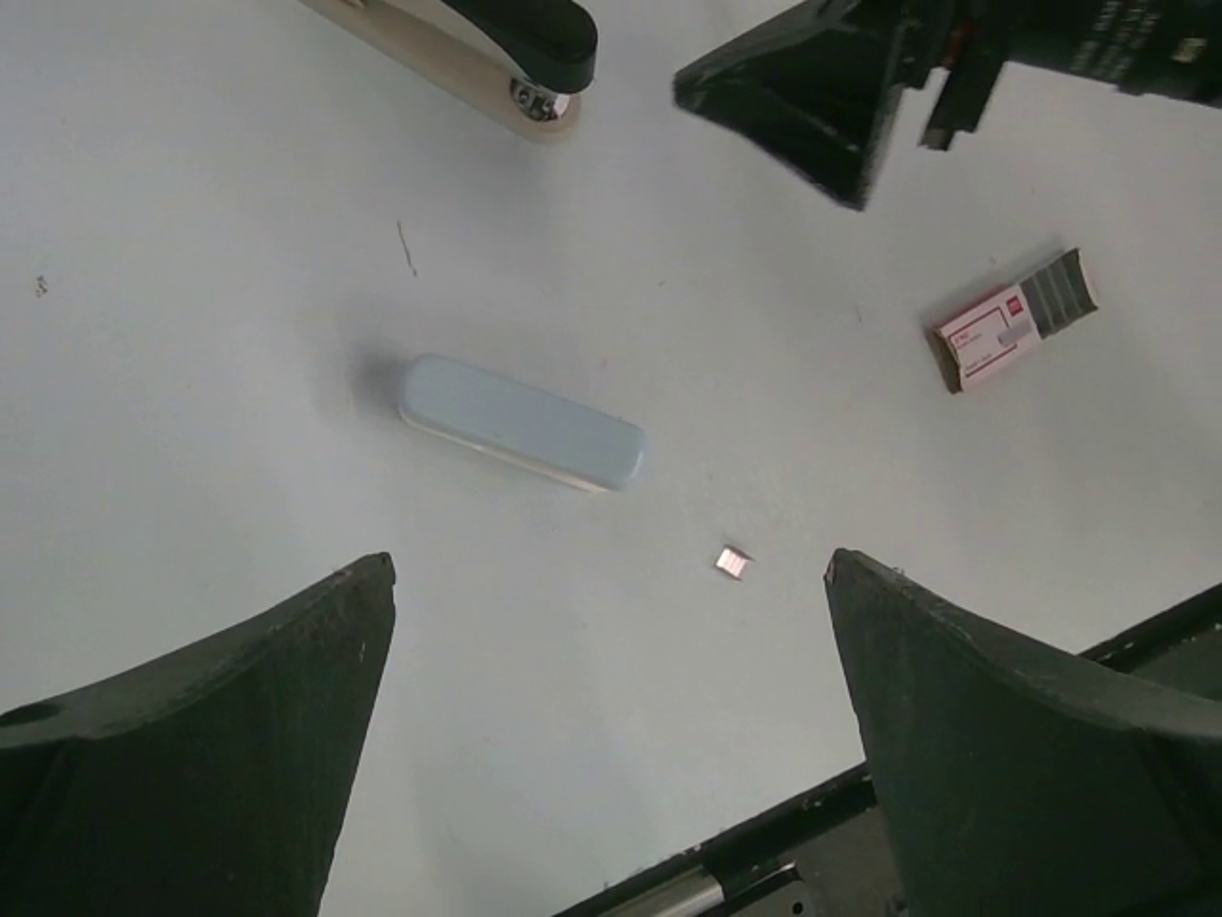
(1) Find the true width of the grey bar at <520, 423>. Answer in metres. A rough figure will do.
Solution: 0.03m
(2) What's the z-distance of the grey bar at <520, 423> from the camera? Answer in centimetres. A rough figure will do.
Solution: 30cm
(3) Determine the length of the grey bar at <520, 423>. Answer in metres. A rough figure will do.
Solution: 0.10m
